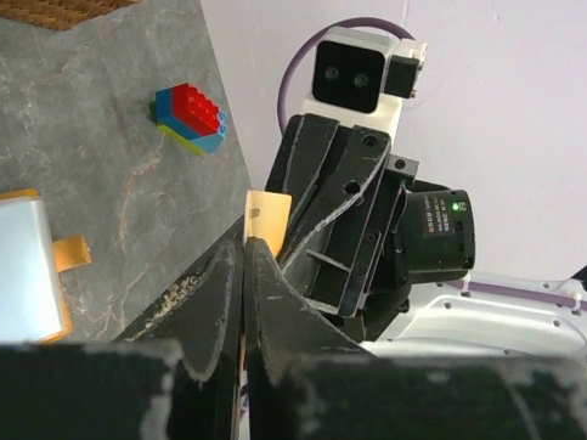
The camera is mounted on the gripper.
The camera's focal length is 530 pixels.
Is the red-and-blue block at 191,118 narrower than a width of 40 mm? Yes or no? No.
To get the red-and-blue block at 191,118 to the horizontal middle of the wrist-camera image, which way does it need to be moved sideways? right
